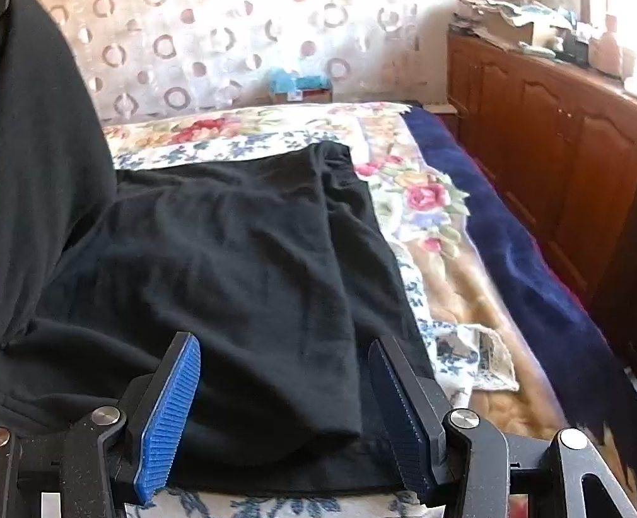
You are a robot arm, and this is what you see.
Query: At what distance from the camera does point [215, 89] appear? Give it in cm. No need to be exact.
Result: about 200 centimetres
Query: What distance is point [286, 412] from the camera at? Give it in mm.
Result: about 154 millimetres
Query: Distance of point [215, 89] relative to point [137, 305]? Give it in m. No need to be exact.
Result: about 2.08 metres
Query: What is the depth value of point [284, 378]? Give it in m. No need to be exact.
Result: about 0.17 metres
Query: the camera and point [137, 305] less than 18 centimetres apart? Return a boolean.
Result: false
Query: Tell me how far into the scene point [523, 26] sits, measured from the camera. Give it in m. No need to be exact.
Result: about 1.23 metres
